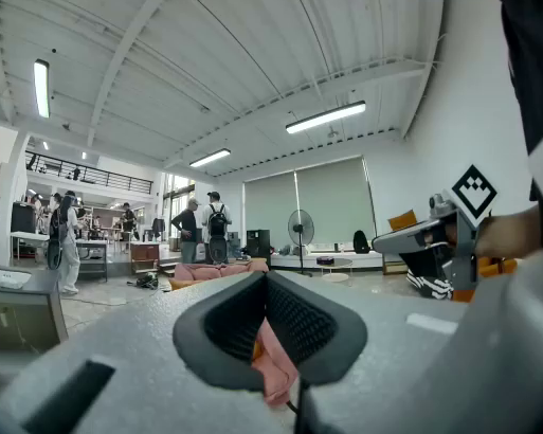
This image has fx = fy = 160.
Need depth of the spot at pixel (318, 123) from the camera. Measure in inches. 79.4
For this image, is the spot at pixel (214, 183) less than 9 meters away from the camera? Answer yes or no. Yes.
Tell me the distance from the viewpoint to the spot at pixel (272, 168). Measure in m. 4.310
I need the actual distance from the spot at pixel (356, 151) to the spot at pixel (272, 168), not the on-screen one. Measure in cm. 221.4
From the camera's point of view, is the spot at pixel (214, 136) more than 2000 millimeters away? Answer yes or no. Yes.
